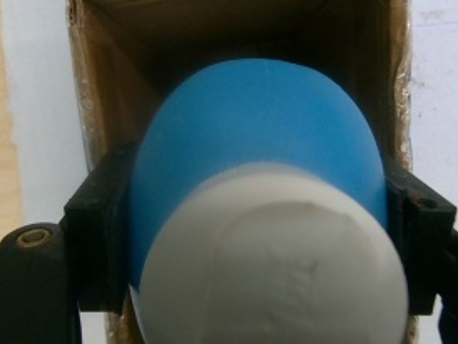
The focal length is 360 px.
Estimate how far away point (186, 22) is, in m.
0.152
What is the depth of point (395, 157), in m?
0.095
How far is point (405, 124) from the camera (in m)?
0.103
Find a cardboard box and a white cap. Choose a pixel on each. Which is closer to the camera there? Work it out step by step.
Cardboard box: at (183, 5), depth ~ 12.8 cm
White cap: at (273, 268), depth ~ 5.6 cm
Comparison: 5.6 < 12.8
Closer: white cap
